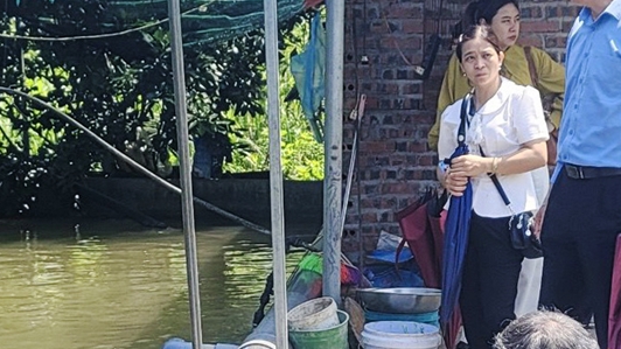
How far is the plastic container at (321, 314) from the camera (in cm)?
645.7
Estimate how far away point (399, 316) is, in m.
7.07
